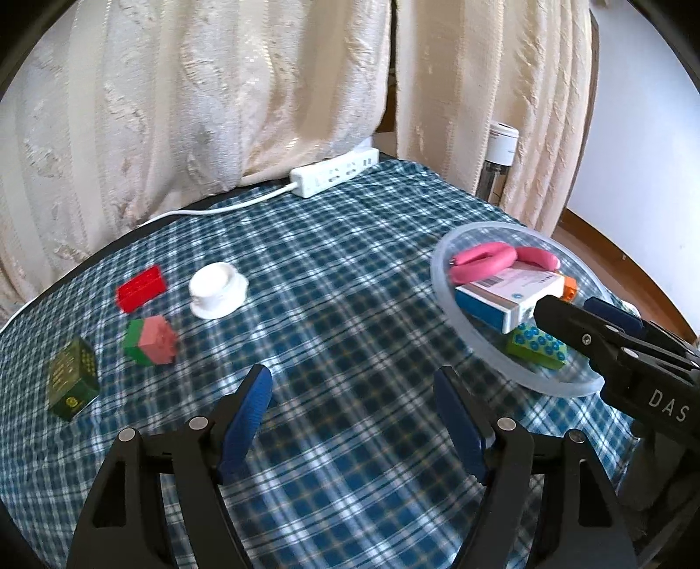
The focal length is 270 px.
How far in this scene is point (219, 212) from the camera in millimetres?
359

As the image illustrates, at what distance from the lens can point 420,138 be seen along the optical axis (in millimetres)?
532

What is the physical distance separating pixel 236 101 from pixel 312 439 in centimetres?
41.2

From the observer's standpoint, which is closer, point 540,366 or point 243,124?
point 540,366

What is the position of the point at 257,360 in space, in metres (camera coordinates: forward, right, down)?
(0.201, -0.074, 0.050)

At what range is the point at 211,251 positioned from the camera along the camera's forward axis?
0.305 meters

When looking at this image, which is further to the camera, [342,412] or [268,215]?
[268,215]

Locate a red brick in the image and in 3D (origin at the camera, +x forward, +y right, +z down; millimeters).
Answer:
(141,289), at (233, -233, -8)

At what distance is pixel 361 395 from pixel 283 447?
2.63 inches

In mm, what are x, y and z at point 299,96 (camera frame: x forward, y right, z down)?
(370, -91, -350)

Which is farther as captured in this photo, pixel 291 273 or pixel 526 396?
pixel 291 273

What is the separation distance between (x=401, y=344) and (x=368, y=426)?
2.90 inches

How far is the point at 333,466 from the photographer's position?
0.486 ft

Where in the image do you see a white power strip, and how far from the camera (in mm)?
(335, 171), 407 mm

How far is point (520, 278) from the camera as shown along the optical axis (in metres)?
0.221

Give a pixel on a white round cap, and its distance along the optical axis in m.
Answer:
[218, 289], 0.233 m

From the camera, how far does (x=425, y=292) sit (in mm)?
252

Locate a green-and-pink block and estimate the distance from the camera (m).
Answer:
[151,342], 0.175 m

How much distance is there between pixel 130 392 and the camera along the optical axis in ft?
0.558

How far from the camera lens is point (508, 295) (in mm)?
200

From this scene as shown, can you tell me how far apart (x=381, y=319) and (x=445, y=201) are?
0.259 meters

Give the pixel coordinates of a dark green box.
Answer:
(72, 381)
